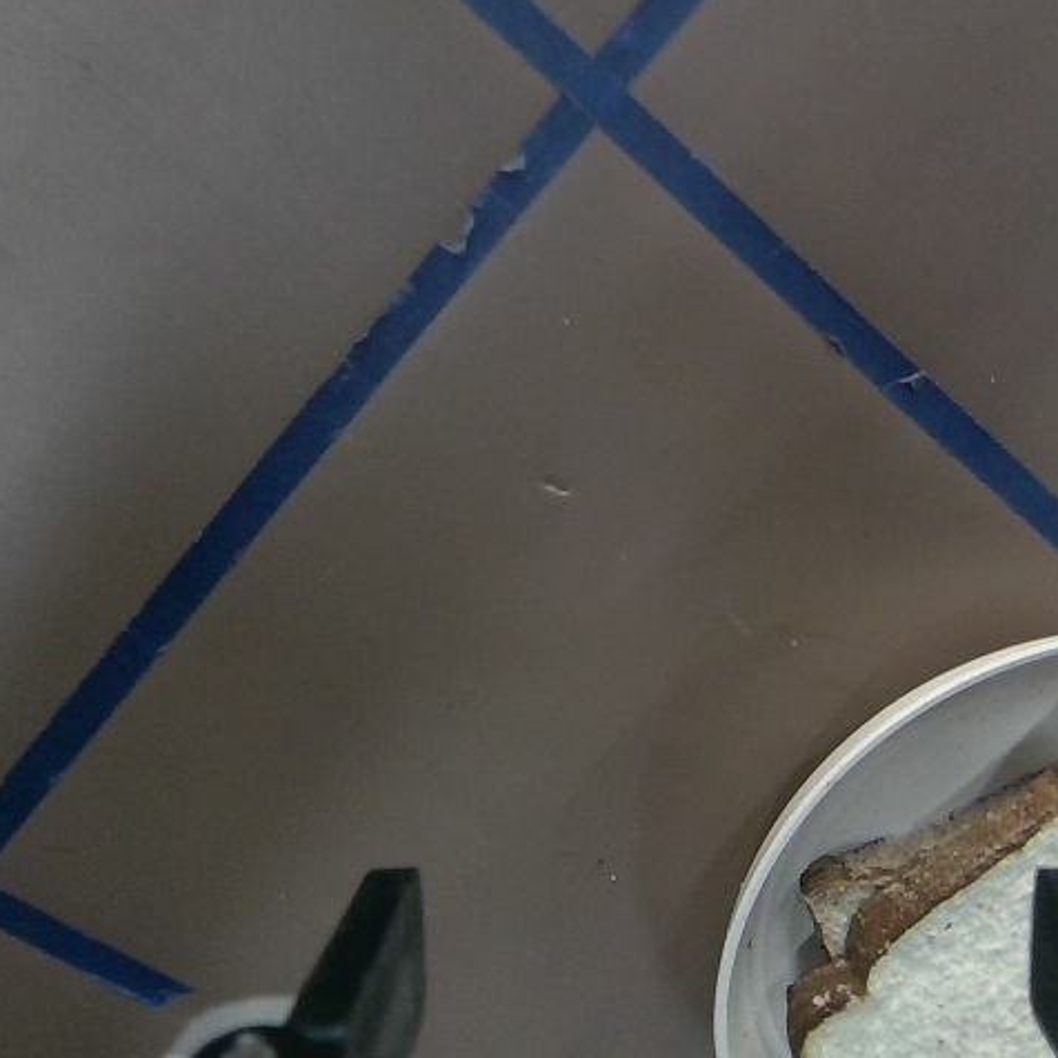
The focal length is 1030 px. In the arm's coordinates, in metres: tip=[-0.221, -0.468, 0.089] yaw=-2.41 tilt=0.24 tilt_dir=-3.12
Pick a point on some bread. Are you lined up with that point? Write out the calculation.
Bread: pixel (927, 970)
Going straight down, the gripper lands at: (615, 650)
Error right in the image ≈ 0.073 m
Error up in the image ≈ -0.080 m
Image right, in the arm's axes = (cos(yaw), sin(yaw)) = (cos(-2.41), sin(-2.41)) = (-0.744, -0.668)
Image up, in the arm's axes = (-sin(yaw), cos(yaw)) = (0.668, -0.744)
Move = error right × image right + error up × image up = 0.073 × (-0.744, -0.668) + (-0.080) × (0.668, -0.744) = (-0.108, 0.011) m
Goal = tip + move = (-0.221, -0.468) + (-0.108, 0.011) = (-0.329, -0.457) m
Distance to move = √((-0.108)² + 0.011²) = 0.109 m
Lined up (within 0.02 m)? 0.109 ≥ 0.02, so no
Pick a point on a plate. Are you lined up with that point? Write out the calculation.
Plate: pixel (1001, 714)
Going straight down, the gripper lands at: (615, 650)
Error right in the image ≈ 0.105 m
Error up in the image ≈ -0.027 m
Image right, in the arm's axes = (cos(yaw), sin(yaw)) = (cos(-2.41), sin(-2.41)) = (-0.744, -0.668)
Image up, in the arm's axes = (-sin(yaw), cos(yaw)) = (0.668, -0.744)
Move = error right × image right + error up × image up = 0.105 × (-0.744, -0.668) + (-0.027) × (0.668, -0.744) = (-0.096, -0.050) m
Goal = tip + move = (-0.221, -0.468) + (-0.096, -0.050) = (-0.317, -0.518) m
Distance to move = √((-0.096)² + (-0.050)²) = 0.108 m
Lined up (within 0.02 m)? 0.108 ≥ 0.02, so no
